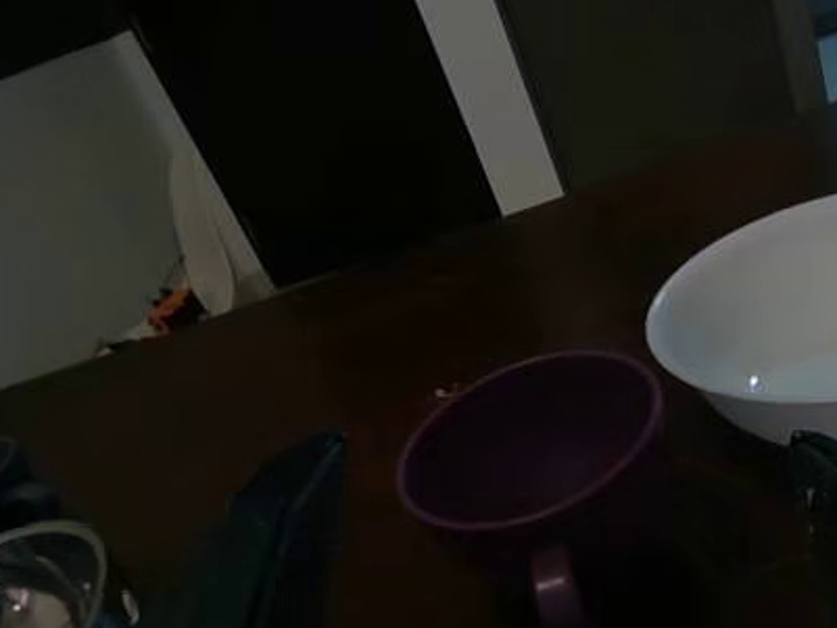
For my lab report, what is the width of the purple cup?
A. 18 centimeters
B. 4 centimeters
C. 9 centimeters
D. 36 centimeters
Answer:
C
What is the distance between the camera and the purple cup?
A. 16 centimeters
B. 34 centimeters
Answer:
B
